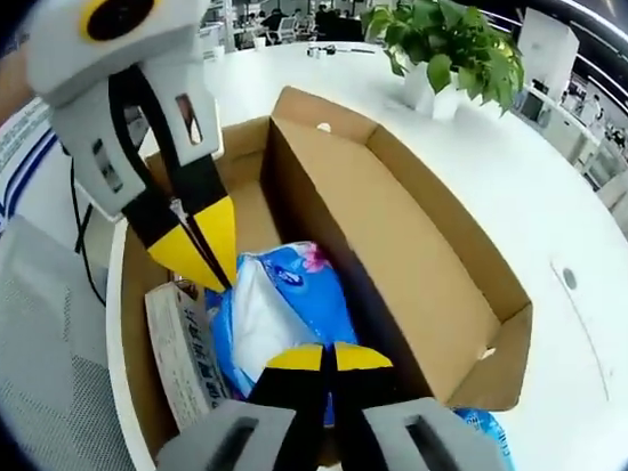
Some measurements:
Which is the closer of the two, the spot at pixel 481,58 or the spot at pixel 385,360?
The spot at pixel 385,360.

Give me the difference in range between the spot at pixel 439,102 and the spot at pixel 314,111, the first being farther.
15.6 centimetres.

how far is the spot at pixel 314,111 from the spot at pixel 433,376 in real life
28.1 centimetres.

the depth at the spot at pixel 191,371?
11.6 centimetres.

